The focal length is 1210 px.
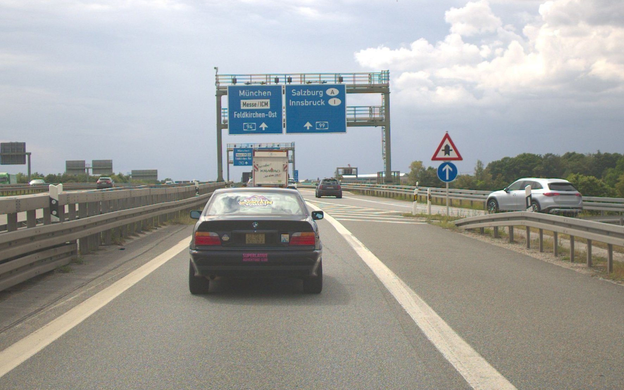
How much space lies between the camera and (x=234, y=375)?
9118 millimetres

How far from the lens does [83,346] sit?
10604 mm

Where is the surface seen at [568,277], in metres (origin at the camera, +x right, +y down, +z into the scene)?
(3.80, 1.22, 17.94)

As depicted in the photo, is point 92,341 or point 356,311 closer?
point 92,341

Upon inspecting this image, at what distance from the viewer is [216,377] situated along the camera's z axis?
8.98m

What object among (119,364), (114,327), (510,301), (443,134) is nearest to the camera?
(119,364)

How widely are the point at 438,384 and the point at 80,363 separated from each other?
2.95m

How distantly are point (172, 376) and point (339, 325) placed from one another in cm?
339

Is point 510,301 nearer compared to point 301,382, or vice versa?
point 301,382

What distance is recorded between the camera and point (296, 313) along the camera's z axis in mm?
13277

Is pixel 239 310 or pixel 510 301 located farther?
pixel 510 301

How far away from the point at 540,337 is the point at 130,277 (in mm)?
7936

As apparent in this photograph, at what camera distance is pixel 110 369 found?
9404mm

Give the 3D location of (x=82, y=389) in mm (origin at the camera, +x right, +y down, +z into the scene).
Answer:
(-1622, 1365, 8520)

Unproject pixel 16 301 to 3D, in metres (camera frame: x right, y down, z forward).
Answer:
(-3.52, 1.25, 14.32)

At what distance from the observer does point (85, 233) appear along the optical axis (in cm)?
1888

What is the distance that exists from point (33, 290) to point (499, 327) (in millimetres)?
6607

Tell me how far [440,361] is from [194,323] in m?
3.33

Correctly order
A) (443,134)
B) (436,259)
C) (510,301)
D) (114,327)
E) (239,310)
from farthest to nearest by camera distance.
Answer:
1. (443,134)
2. (436,259)
3. (510,301)
4. (239,310)
5. (114,327)

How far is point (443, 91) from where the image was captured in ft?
144

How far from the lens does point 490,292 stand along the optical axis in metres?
15.5

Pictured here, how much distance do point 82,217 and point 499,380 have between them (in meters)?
13.7

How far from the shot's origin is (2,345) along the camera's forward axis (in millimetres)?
10715
